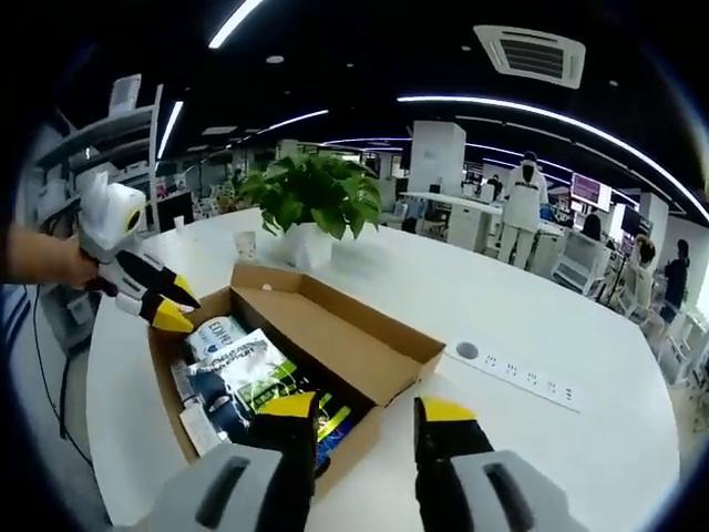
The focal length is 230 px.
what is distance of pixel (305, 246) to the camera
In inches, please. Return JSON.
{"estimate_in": 23}
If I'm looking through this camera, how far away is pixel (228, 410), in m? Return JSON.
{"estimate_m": 0.17}
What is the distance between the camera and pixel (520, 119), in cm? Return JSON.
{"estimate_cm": 306}
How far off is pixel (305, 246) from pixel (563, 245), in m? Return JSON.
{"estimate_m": 2.88}
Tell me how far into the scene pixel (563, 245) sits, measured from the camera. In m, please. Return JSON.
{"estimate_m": 1.98}
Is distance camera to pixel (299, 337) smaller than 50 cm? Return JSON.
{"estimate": true}
